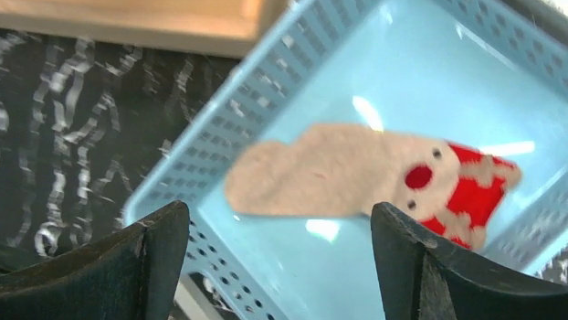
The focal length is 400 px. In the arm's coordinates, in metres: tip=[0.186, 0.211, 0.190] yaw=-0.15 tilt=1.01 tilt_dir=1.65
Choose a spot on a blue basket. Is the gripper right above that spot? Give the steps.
Blue basket: at (401, 52)
Spot straight below the gripper: (359, 207)
Offset right in the image ~ 0.035 m
Offset up in the image ~ 0.124 m
Image right, in the arm's axes = (cos(yaw), sin(yaw)) = (cos(-0.15), sin(-0.15)) = (0.989, -0.149)
Image up, in the arm's axes = (-sin(yaw), cos(yaw)) = (0.149, 0.989)
Move = offset right * image right + offset up * image up = 0.035 * (0.989, -0.149) + 0.124 * (0.149, 0.989) = (0.053, 0.117) m
Goal = tip + move = (0.186, 0.211) + (0.053, 0.117) = (0.239, 0.328) m
Distance to move = sqrt(0.053**2 + 0.117**2) = 0.128 m
Lined up (within 0.02 m)? 0.128 >= 0.02, so no
